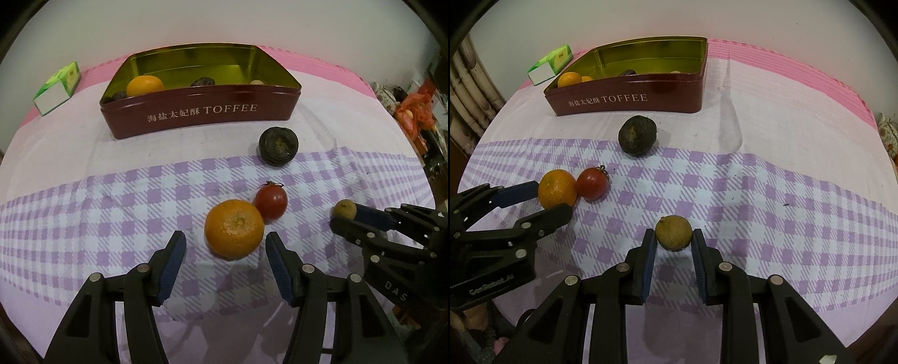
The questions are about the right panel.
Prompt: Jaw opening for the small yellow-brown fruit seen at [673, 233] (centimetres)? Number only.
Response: 2.5

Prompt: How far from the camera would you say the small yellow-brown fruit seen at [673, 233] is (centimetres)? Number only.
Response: 11.0

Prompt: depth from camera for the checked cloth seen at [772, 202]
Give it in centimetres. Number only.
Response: 13.2

